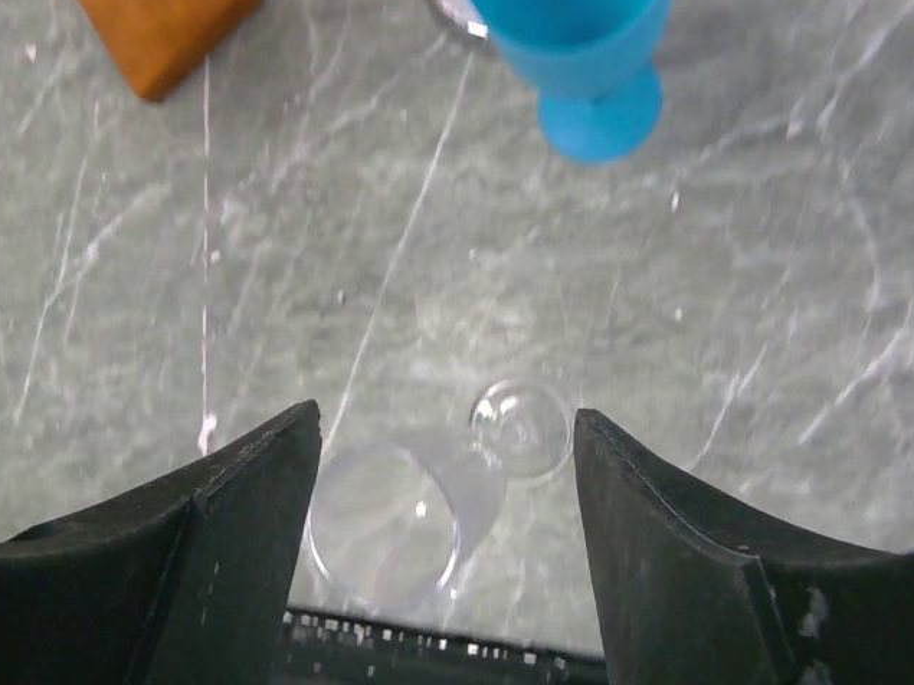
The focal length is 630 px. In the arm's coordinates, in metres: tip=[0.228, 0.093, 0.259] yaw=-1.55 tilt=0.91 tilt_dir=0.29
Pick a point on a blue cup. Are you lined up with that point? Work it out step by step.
Blue cup: at (576, 41)
Going straight down, the gripper lands at: (592, 367)
Offset right in the image ≈ 0.015 m (measured in the arm's xy plane; from this camera angle, the point appears left of the landing spot)
Offset up in the image ≈ 0.134 m
Image right, in the arm's axes = (cos(yaw), sin(yaw)) = (cos(-1.55), sin(-1.55)) = (0.021, -1.000)
Image up, in the arm's axes = (-sin(yaw), cos(yaw)) = (1.000, 0.021)
Move = offset right × image right + offset up × image up = 0.015 × (0.021, -1.000) + 0.134 × (1.000, 0.021) = (0.134, -0.012) m
New position = tip + move = (0.228, 0.093) + (0.134, -0.012) = (0.362, 0.081) m
Distance to move = √(0.134² + (-0.012)²) = 0.135 m
Lined up (within 0.02 m)? 0.135 ≥ 0.02, so no
